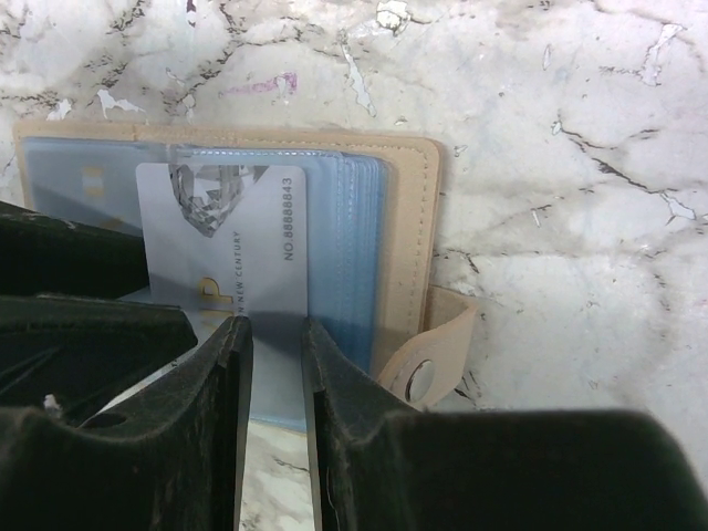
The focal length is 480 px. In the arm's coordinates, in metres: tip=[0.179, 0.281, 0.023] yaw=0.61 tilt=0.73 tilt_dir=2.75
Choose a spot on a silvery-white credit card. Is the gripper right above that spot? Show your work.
Silvery-white credit card: at (222, 212)
Where the gripper would land: (281, 325)
Error right in the image ≈ -0.018 m
Error up in the image ≈ 0.035 m
Image right, in the arm's axes = (cos(yaw), sin(yaw)) = (cos(0.61), sin(0.61)) = (0.820, 0.573)
Image up, in the arm's axes = (-sin(yaw), cos(yaw)) = (-0.573, 0.820)
Move = error right · image right + error up · image up = -0.018 · (0.820, 0.573) + 0.035 · (-0.573, 0.820) = (-0.035, 0.018) m
New position = tip + move = (0.179, 0.281) + (-0.035, 0.018) = (0.144, 0.299) m
Length of the move = √((-0.035)² + 0.018²) = 0.039 m
Lined up (within 0.02 m)? 0.039 ≥ 0.02, so no
